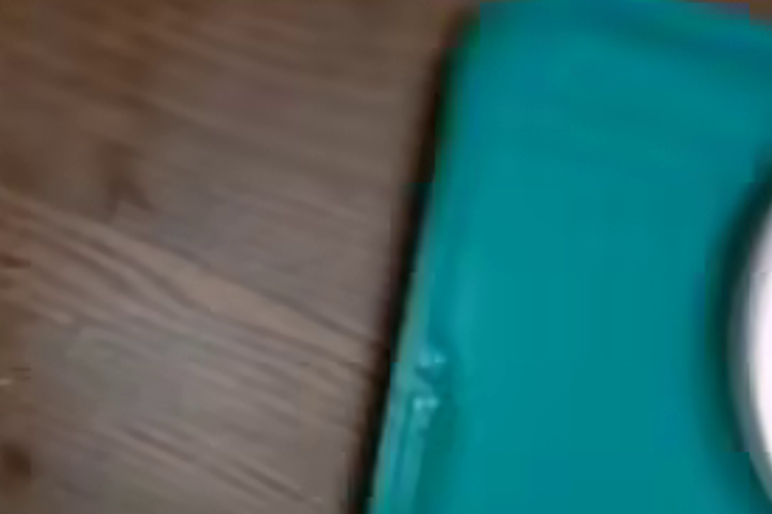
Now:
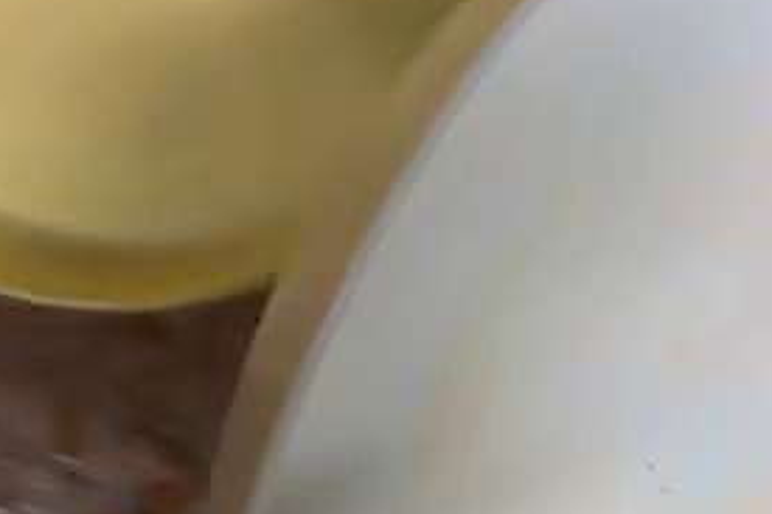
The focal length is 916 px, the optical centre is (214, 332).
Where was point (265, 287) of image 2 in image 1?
out of view
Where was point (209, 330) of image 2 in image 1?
out of view
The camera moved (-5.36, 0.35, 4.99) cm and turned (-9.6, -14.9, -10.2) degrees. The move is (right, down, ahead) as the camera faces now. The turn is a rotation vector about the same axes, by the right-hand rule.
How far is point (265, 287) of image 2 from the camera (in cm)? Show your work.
In image 1: out of view, so can't triangulate
Estimated depth ~ 22.8 cm
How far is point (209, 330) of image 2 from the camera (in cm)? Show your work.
In image 1: out of view, so can't triangulate
Estimated depth ~ 23.4 cm
